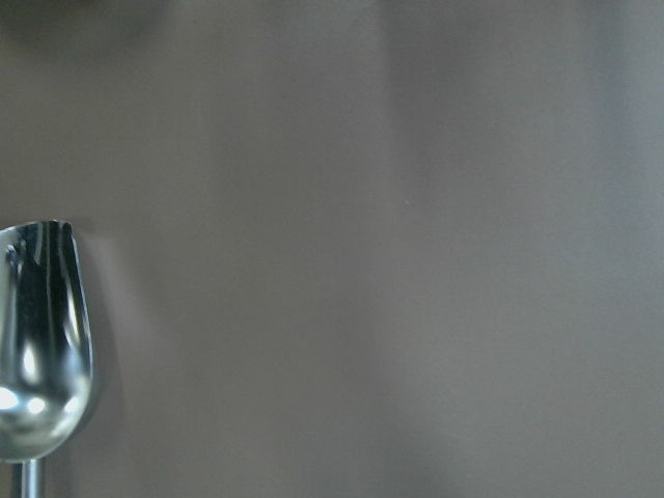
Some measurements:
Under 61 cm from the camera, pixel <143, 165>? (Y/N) Y
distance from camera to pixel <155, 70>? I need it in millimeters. Close to 316 mm.
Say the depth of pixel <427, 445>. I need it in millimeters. The depth is 313 mm.
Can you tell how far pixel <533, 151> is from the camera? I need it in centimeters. Roughly 29.5 cm.
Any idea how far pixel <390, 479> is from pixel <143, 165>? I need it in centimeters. Close to 26.6 cm.
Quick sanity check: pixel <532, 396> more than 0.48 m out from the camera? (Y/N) N
